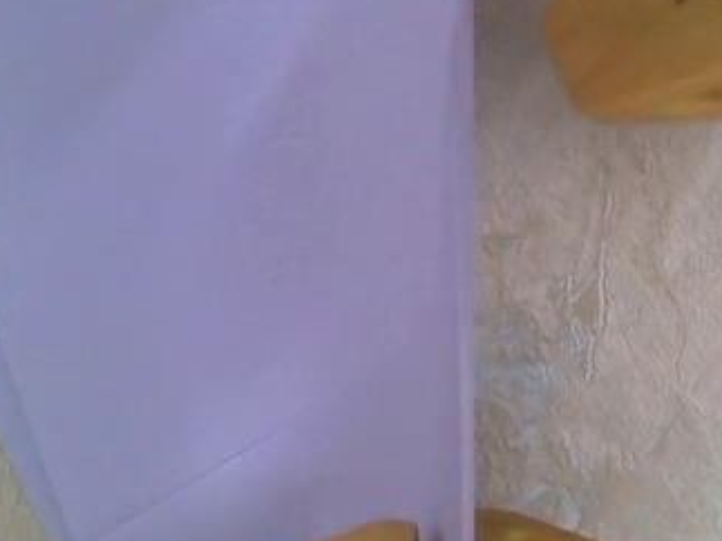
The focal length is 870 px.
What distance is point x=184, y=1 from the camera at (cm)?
Point x=184, y=1 sits about 14.2 centimetres away.
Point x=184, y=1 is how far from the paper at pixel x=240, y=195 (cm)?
3.6 centimetres
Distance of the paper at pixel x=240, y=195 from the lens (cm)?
Somewhere near 13.2 centimetres.
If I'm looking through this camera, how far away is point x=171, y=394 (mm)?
Roughly 125 millimetres.
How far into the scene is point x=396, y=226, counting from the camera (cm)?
I'd estimate 12.9 centimetres.
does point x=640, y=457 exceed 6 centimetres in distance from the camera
Yes
